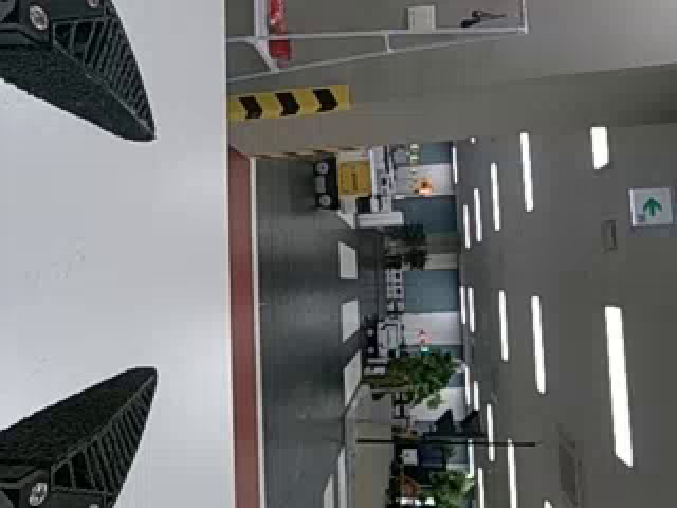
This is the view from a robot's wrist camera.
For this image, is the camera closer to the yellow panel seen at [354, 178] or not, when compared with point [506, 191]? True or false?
True
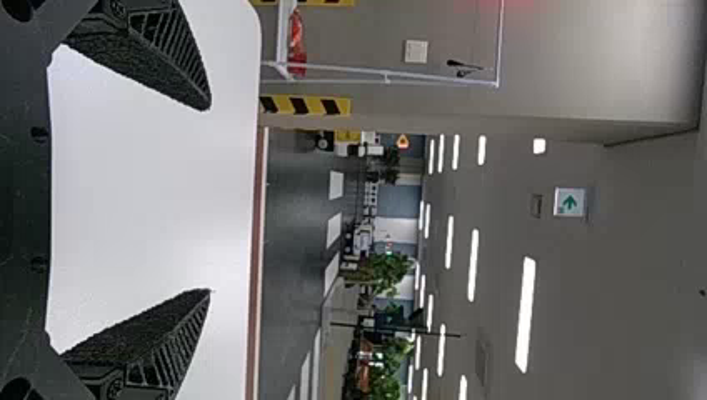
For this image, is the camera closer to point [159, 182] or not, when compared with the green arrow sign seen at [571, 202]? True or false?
True
